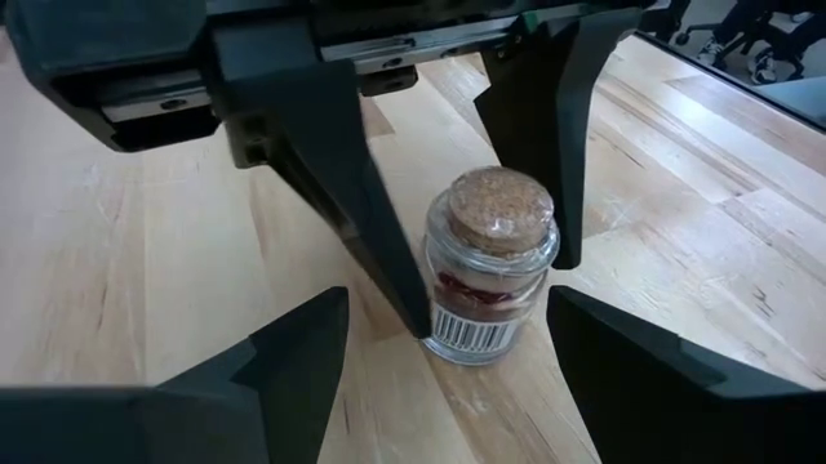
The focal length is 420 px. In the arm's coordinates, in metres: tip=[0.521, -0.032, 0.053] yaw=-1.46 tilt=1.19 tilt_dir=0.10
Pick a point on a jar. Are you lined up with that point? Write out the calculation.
Jar: at (492, 237)
Going straight down, the gripper lands at: (444, 391)
Gap right in the image ≈ 0.009 m
Gap up in the image ≈ 0.011 m
Image right, in the arm's axes = (cos(yaw), sin(yaw)) = (cos(-1.46), sin(-1.46)) = (0.111, -0.994)
Image up, in the arm's axes = (-sin(yaw), cos(yaw)) = (0.994, 0.111)
Move = gap right × image right + gap up × image up = 0.009 × (0.111, -0.994) + 0.011 × (0.994, 0.111) = (0.012, -0.008) m
New position = tip + move = (0.521, -0.032) + (0.012, -0.008) = (0.533, -0.040) m
Length of the move = √(0.012² + (-0.008)²) = 0.014 m
Lined up (within 0.02 m)? 0.014 < 0.02, so yes
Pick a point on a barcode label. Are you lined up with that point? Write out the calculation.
Barcode label: at (469, 335)
Going straight down, the gripper lands at: (444, 391)
Gap right in the image ≈ 0.007 m
Gap up in the image ≈ 0.007 m
Image right, in the arm's axes = (cos(yaw), sin(yaw)) = (cos(-1.46), sin(-1.46)) = (0.111, -0.994)
Image up, in the arm's axes = (-sin(yaw), cos(yaw)) = (0.994, 0.111)
Move = gap right × image right + gap up × image up = 0.007 × (0.111, -0.994) + 0.007 × (0.994, 0.111) = (0.008, -0.006) m
New position = tip + move = (0.521, -0.032) + (0.008, -0.006) = (0.529, -0.038) m
Length of the move = √(0.008² + (-0.006)²) = 0.010 m
Lined up (within 0.02 m)? 0.010 < 0.02, so yes
